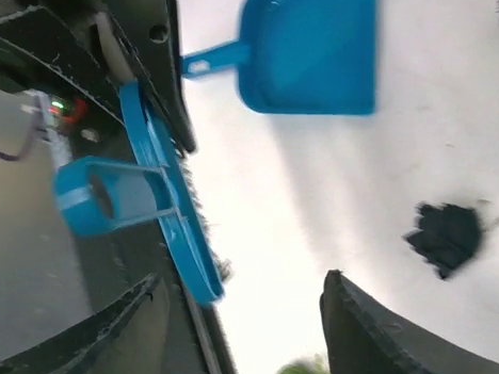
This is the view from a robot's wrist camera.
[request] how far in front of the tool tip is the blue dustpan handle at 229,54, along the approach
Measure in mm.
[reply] 291mm
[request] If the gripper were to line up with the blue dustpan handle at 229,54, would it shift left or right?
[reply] Left
